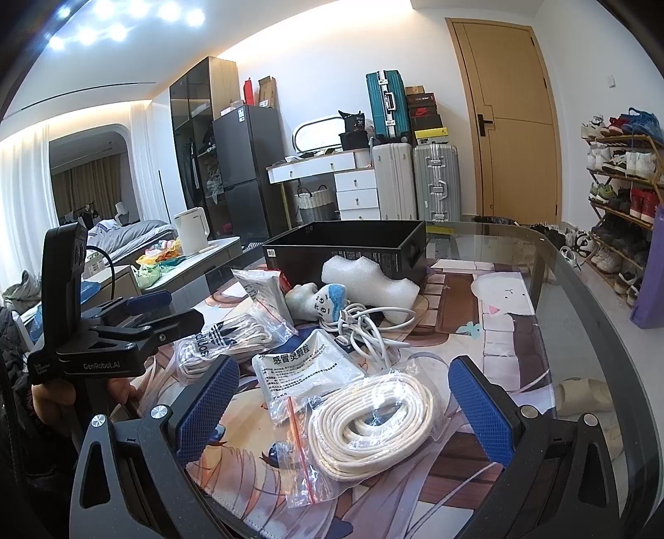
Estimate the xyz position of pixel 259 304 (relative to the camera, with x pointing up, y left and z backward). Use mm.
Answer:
(-19, 91, -263)

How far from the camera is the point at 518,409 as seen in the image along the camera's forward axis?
61 millimetres

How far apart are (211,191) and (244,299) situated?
280.2 centimetres

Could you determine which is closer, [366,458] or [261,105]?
[366,458]

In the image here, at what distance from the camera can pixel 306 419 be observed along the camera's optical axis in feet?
0.52

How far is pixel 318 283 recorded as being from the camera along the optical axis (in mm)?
280

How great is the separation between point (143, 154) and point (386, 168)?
3.35m

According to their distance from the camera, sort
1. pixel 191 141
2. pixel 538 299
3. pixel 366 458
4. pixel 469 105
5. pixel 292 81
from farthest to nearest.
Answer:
pixel 191 141 → pixel 292 81 → pixel 469 105 → pixel 538 299 → pixel 366 458

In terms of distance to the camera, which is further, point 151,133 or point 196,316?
point 151,133

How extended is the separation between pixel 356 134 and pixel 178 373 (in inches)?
82.49

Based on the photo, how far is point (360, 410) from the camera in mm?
139

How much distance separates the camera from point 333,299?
0.749 ft

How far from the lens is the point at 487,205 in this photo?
2.07 metres

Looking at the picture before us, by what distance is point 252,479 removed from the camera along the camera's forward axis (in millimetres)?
116

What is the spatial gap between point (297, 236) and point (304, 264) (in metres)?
0.10

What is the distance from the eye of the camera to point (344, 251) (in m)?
0.25

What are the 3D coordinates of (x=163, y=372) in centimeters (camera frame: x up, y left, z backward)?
(-9.1, 19.2, -21.0)
